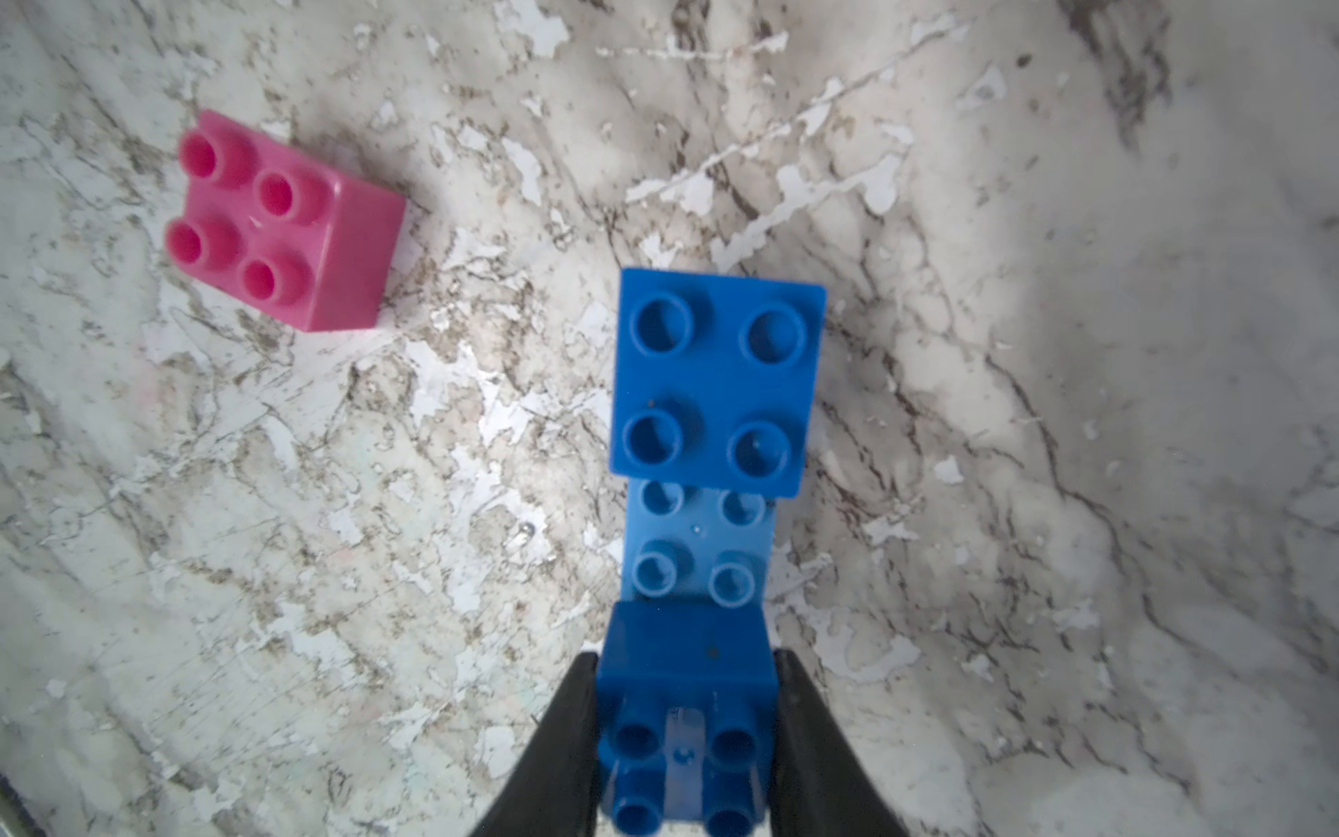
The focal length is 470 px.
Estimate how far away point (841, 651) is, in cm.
12.3
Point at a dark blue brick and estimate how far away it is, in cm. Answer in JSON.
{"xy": [685, 673], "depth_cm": 7.3}
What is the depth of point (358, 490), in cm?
12.7
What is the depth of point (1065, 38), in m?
0.092
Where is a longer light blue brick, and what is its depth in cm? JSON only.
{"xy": [701, 544], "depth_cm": 8.6}
